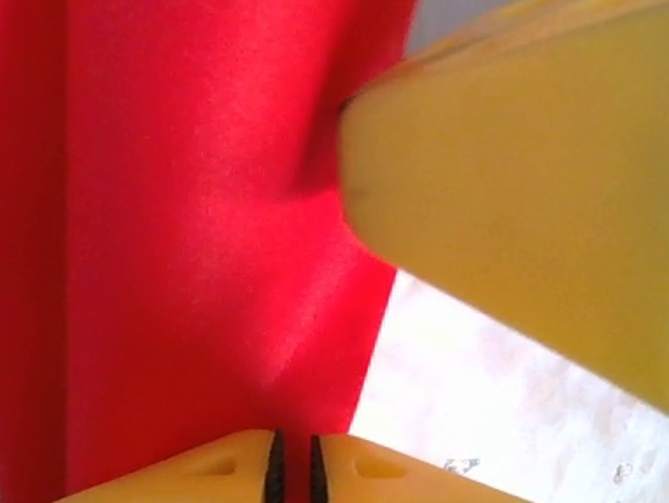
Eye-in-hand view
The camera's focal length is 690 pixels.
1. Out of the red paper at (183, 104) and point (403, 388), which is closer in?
The red paper at (183, 104)
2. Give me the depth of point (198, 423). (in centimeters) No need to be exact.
9 cm
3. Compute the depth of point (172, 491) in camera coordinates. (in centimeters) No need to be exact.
7 cm
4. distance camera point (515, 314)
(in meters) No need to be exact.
0.06 m
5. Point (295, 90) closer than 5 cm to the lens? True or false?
False
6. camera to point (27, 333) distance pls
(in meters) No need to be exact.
0.08 m
